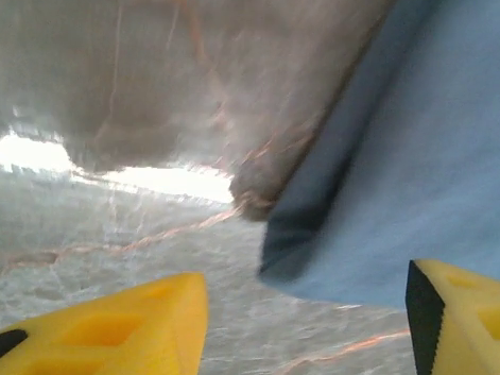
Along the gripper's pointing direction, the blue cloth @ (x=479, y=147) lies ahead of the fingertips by 0.05 m.
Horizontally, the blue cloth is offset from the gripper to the right.
